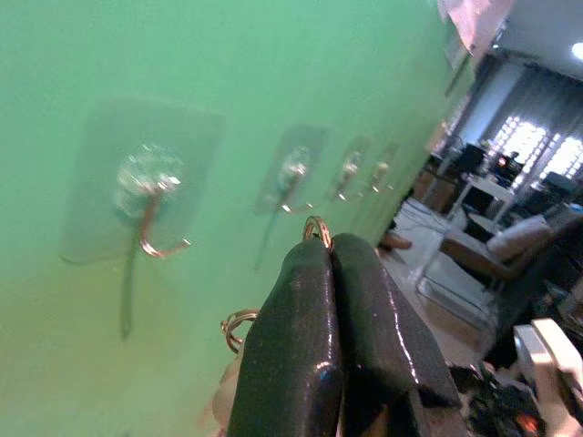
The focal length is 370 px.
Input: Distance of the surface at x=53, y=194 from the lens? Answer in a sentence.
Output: The surface at x=53, y=194 has a depth from the camera of 11 centimetres.
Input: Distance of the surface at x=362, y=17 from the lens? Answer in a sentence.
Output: The surface at x=362, y=17 has a depth from the camera of 20 centimetres.
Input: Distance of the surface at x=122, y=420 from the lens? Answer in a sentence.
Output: The surface at x=122, y=420 has a depth from the camera of 21 centimetres.
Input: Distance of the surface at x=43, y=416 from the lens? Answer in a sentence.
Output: The surface at x=43, y=416 has a depth from the camera of 15 centimetres.
